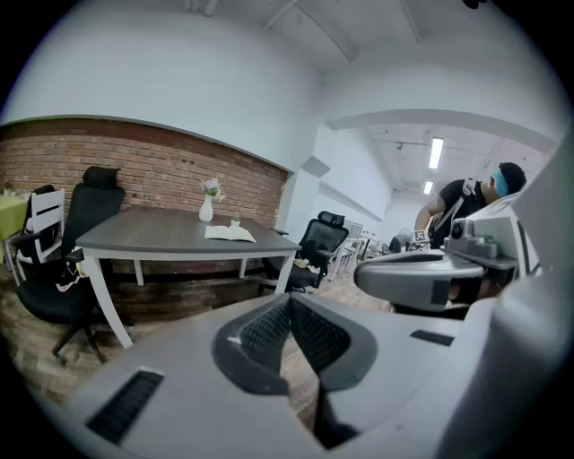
Does the surface at column 258, row 157 or the surface at column 371, row 190 sit farther from the camera?
=> surface at column 371, row 190
For this image, determine the depth of the surface at column 404, row 182. (in metres)
=> 4.13
depth check: the surface at column 303, row 203 vs the surface at column 223, row 245, which is farther
=> surface at column 303, row 203
How far away from the viewer does the surface at column 270, row 203 sit (metres)?
=> 1.68
what depth is the surface at column 310, row 186 at
(in metres)
=> 1.76
what's the real distance the surface at column 310, row 186 to the surface at column 258, row 157
(in metres)
=> 0.78
